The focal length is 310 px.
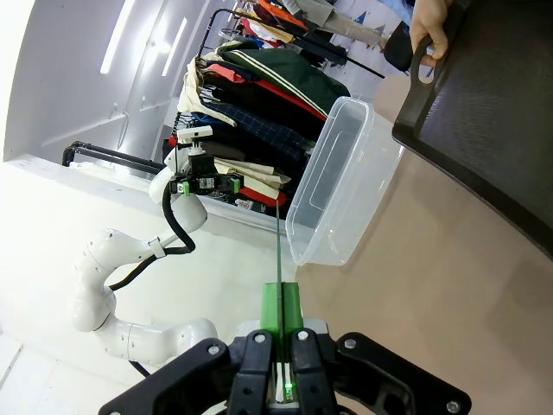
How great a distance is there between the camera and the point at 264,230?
208.1cm

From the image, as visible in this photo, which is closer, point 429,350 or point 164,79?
point 429,350

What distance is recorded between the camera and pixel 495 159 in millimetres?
268

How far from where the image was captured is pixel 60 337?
6.826ft

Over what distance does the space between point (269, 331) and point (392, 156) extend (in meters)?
0.468

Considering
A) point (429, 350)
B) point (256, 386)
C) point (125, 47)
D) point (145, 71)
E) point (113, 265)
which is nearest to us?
point (256, 386)

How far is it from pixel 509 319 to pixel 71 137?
3.159 metres

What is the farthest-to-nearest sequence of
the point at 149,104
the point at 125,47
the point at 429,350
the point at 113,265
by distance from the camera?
1. the point at 149,104
2. the point at 125,47
3. the point at 113,265
4. the point at 429,350

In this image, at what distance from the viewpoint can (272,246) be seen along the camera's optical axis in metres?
1.938

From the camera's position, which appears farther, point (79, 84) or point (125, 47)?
point (125, 47)

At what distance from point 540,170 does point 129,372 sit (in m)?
2.925

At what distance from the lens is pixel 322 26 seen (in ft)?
8.409

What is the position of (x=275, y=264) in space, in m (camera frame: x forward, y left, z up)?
(1.917, 0.012, -0.314)

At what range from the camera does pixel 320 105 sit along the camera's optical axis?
60.38 inches

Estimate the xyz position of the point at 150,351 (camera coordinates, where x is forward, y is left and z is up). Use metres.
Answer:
(0.725, 0.335, -0.363)

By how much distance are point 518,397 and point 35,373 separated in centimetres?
332.7

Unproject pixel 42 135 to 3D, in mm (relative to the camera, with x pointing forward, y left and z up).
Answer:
(1884, 1825, 615)

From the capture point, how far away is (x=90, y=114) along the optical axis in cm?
265.1

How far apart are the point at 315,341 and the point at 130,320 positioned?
89.98 inches

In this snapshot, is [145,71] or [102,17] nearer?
[102,17]

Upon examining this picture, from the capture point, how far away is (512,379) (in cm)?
20.6

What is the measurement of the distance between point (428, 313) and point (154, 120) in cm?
573.7

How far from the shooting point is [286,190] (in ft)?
6.577
